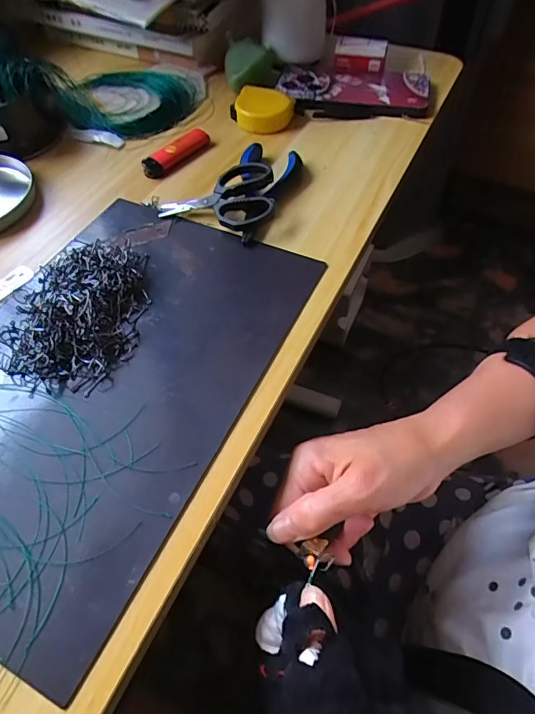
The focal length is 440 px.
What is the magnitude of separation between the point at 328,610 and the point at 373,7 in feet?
2.67

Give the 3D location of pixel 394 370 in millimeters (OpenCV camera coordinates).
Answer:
(368, 38, 1273)

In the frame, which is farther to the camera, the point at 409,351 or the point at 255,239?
the point at 409,351

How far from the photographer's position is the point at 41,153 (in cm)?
43.9

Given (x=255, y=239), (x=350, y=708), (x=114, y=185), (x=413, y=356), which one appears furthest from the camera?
(x=413, y=356)

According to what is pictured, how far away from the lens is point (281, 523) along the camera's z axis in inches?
9.98

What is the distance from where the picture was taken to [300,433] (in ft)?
3.87

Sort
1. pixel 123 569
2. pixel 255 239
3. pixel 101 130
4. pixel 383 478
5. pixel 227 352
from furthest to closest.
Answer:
pixel 101 130 > pixel 255 239 > pixel 227 352 > pixel 383 478 > pixel 123 569

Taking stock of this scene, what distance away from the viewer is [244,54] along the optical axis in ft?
1.56

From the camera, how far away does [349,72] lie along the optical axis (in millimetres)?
501

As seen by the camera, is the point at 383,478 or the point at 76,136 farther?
the point at 76,136

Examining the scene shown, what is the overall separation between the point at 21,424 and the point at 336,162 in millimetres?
352

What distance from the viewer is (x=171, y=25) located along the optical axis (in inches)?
20.16

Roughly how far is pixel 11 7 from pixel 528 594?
0.83 meters

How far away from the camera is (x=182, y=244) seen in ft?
1.19

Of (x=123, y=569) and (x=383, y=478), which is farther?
(x=383, y=478)

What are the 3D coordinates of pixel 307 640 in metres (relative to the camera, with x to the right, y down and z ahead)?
(0.018, 0.130, 0.202)

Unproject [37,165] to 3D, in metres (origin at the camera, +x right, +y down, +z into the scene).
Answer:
(-0.222, -0.185, 0.426)

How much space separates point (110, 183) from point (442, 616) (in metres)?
0.48

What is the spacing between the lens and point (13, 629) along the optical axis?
8.16 inches

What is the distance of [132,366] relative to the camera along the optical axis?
296 millimetres

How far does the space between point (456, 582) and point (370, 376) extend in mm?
921

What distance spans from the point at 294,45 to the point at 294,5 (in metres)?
0.05
